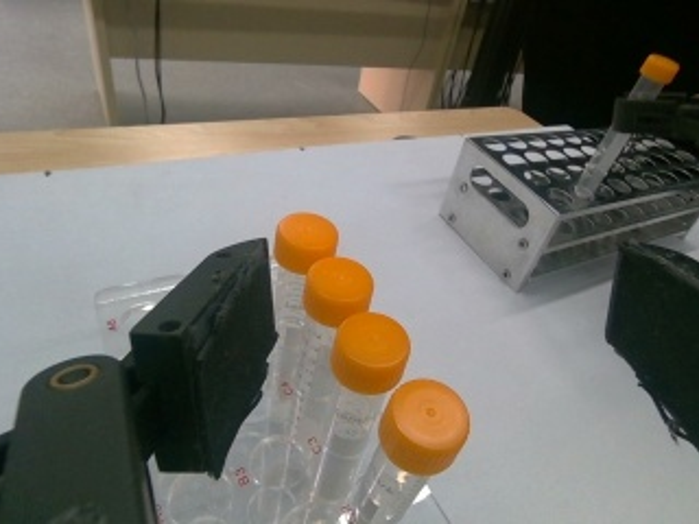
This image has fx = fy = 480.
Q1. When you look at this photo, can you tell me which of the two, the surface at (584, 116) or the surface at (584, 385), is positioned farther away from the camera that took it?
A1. The surface at (584, 116).

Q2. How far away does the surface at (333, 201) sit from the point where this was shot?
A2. Approximately 39.3cm.

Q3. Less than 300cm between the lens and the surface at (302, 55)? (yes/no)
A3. Yes.

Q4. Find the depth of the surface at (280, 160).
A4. Approximately 42.8cm.

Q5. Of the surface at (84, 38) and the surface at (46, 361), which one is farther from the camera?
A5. The surface at (84, 38).

